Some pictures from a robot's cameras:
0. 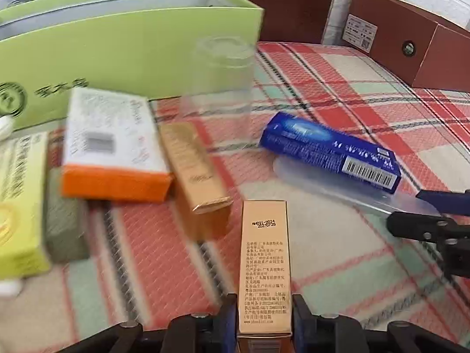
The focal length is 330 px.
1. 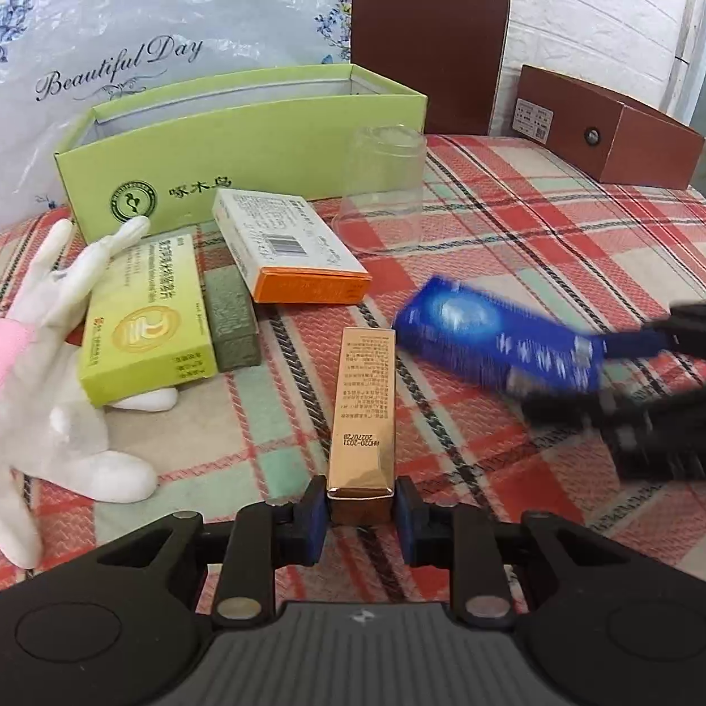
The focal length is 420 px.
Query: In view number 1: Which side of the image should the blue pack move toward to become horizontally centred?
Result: left
